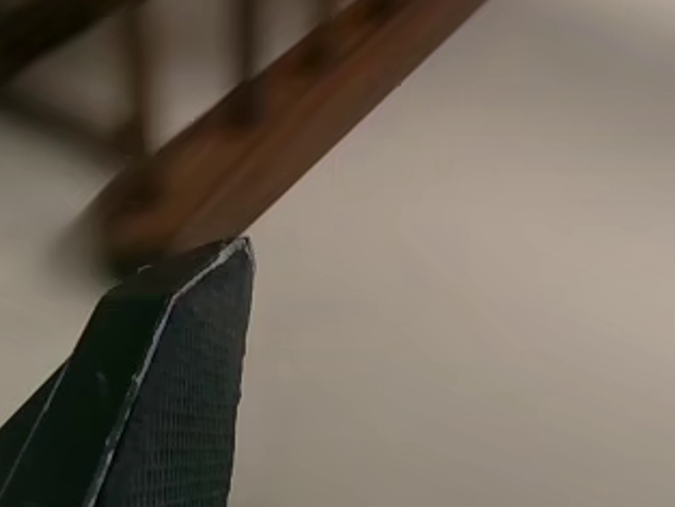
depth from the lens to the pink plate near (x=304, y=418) I can't spot any pink plate.
